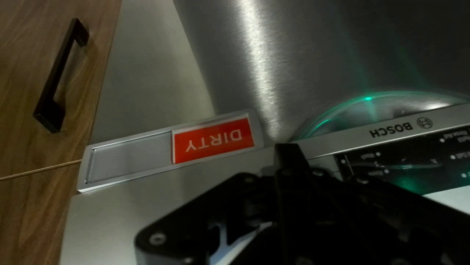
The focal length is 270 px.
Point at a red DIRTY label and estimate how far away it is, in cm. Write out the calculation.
Position in the image: (199, 142)
Edge pixels: (173, 148), (251, 131)
Size in pixels = sqrt((251 - 173)^2 + (148 - 131)^2) = 80 px
Physical size ≈ 7.6 cm
Depth = focal length * physical size / size in pixels = 270 * 7.6 / 80 = 25.6 cm
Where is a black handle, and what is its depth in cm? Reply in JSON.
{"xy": [49, 113], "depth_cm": 32.5}
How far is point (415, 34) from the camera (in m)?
0.32
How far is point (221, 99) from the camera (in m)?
0.29
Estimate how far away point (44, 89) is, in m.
0.34
